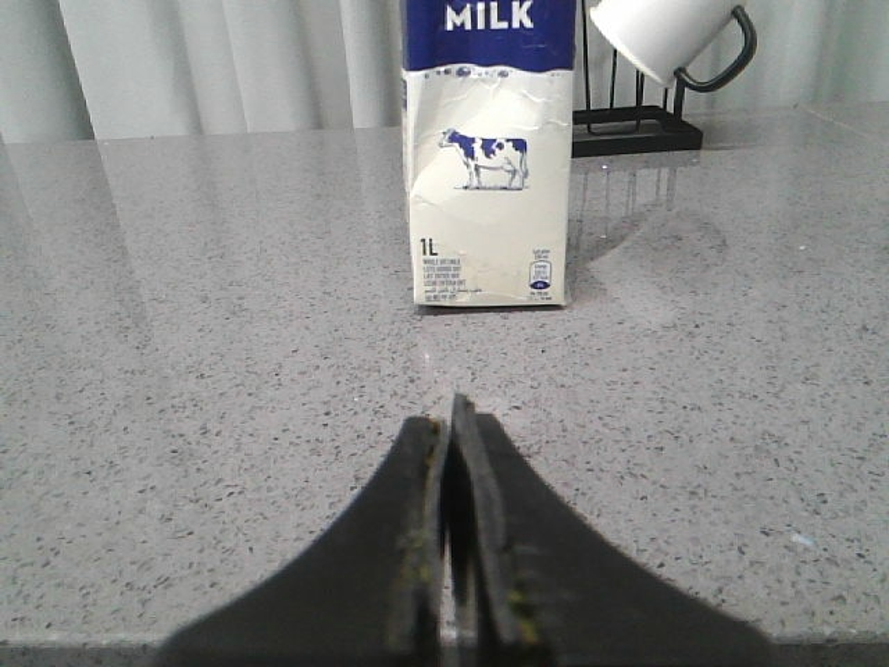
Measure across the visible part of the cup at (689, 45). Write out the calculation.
Physical size ~ 10.5 cm
Opposite edges: (613, 45), (756, 45)
Apparent size = 756 - 613 = 143 px
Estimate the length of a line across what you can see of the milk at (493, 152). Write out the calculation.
Physical size ~ 7.3 cm
Opposite edges: (403, 152), (570, 152)
Apparent size = 570 - 403 = 167 px
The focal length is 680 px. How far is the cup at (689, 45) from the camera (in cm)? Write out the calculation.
Depth = focal length * physical size / apparent size = 680 * 10.5 / 143 = 49.9 cm
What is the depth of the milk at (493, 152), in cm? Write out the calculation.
Depth = focal length * physical size / apparent size = 680 * 7.3 / 167 = 29.7 cm
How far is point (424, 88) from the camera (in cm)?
28.6
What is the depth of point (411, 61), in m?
0.282
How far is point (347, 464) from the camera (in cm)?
23.6
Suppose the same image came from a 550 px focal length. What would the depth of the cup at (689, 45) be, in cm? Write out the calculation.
Depth = focal length * physical size / apparent size = 550 * 10.5 / 143 = 40.4 cm
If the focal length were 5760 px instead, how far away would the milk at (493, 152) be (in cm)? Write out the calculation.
Depth = focal length * physical size / apparent size = 5760 * 7.3 / 167 = 251.8 cm
